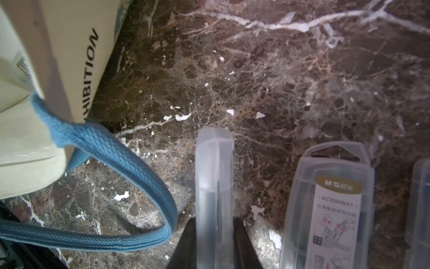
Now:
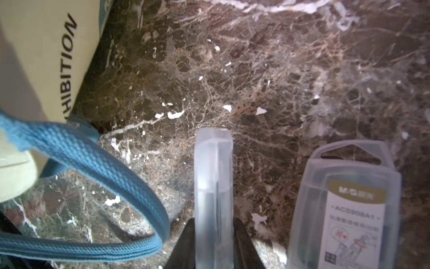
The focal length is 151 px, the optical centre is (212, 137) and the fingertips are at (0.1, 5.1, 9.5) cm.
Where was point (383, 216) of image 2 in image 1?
[360, 204]
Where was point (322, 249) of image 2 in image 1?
[310, 233]
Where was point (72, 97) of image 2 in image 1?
[90, 100]
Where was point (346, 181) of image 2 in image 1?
[331, 175]
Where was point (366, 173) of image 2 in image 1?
[347, 168]
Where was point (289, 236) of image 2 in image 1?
[284, 225]
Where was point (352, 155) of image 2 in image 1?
[338, 154]
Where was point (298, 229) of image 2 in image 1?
[291, 217]
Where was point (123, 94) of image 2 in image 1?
[134, 97]
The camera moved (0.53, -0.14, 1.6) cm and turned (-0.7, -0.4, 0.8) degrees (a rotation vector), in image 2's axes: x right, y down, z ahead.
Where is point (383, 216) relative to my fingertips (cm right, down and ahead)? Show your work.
Match in image 1: (360, 204)
Lens distortion: small
Without the rotation = (360, 204) rotated by (0.7, 0.4, -0.8) degrees = (362, 200)
Disparity in x = 362 - 383 = -21 px
Pixels from centre = 362 - 212 = 150 px
Depth = (focal length · move right - pixels from centre · move ahead) / disparity = (151 · 0.53 - 150 · 1.6) / (-21) = (80.03 - 240) / (-21) = -159.97 / (-21) = 7.6 cm
Right of the camera ≈ 8.7 cm
Down from the camera ≈ 3.7 cm
From the fingertips = (right, down, depth) - fingertips = (8.7, 3.7, 7.6) - (0.1, 5.1, 9.5) = (8.6, -1.4, -1.9) cm
Would the fingertips close on that exact spot? no
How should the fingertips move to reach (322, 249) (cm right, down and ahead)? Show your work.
Match in image 1: (310, 233)
Lens distortion: small
Without the rotation = (310, 233) rotated by (0.7, 0.4, -0.8) degrees = (312, 229)
Disparity in y = 229 - 249 = -20 px
Pixels from centre = 229 - 137 = 92 px
Depth = (focal length · move down - pixels from centre · move ahead) / disparity = (151 · (-0.14) - 92 · 1.6) / (-20) = (-21.14 - 147.2) / (-20) = -168.34 / (-20) = 8.4 cm
Right of the camera ≈ 6.1 cm
Down from the camera ≈ 5.8 cm
From the fingertips = (right, down, depth) - fingertips = (6.1, 5.8, 8.4) - (0.1, 5.1, 9.5) = (6.0, 0.7, -1.1) cm
Would the fingertips close on that exact spot? no
